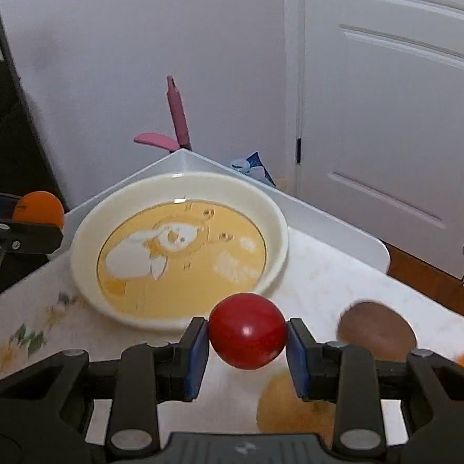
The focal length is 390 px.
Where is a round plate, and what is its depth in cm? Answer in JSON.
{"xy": [202, 235], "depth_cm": 38.3}
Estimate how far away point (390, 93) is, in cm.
107.5
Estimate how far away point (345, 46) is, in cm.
108.3
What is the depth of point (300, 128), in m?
1.40
